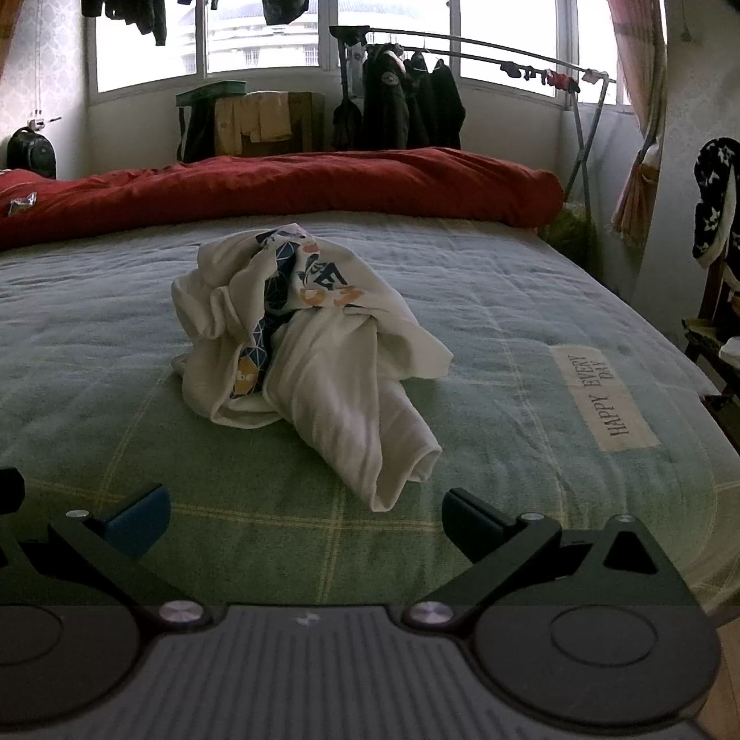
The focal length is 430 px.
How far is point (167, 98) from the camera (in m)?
2.065
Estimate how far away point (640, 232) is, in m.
1.454
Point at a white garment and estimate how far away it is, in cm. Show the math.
Location: (352, 337)
Endpoints: (279, 418), (365, 263)
Apparent size = sqrt((365 - 279)^2 + (418 - 263)^2) = 177 px
True size ≈ 12.7 cm
Depth = focal length * true size / apparent size = 430 * 12.7 / 177 = 30.9 cm
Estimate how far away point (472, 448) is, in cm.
28.1
